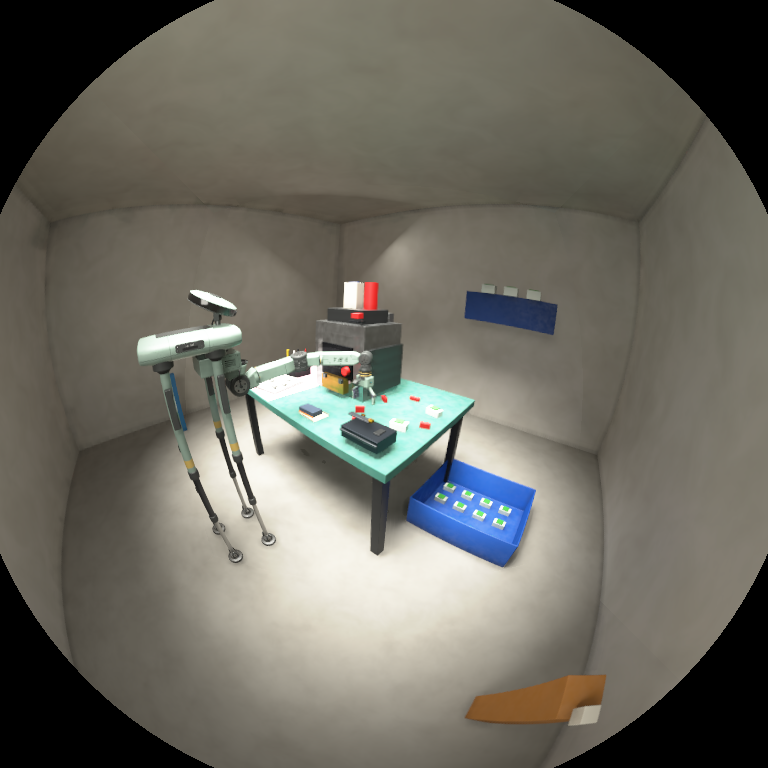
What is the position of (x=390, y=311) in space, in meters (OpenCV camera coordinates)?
(0.095, -1.063, 3.607)

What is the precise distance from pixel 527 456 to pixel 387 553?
5.856 ft

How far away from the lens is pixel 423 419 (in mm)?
1425

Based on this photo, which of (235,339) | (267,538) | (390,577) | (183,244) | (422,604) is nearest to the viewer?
(235,339)

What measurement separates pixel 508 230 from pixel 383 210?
5.799 ft

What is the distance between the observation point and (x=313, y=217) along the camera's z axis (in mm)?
3297

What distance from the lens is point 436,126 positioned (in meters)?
1.046

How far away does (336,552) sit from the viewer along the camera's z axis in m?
1.276

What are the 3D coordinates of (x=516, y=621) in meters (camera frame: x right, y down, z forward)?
(0.698, 1.251, 0.775)

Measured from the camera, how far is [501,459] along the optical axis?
224.1 centimetres

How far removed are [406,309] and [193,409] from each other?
3.260 m

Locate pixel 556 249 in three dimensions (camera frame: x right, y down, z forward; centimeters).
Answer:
(186.1, -145.1, 201.3)

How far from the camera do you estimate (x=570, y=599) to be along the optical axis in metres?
0.797

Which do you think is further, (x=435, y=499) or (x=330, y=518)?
(x=435, y=499)

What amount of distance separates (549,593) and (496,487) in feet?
3.009

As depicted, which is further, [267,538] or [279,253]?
[279,253]

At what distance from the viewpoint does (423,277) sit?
3.136 metres

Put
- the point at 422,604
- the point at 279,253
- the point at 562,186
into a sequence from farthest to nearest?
1. the point at 279,253
2. the point at 562,186
3. the point at 422,604

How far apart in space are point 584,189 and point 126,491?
15.846 ft

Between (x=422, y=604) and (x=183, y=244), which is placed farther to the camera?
(x=183, y=244)

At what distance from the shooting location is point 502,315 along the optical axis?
2.132 meters

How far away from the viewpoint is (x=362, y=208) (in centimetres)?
295.9

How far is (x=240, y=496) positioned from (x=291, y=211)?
11.874 ft
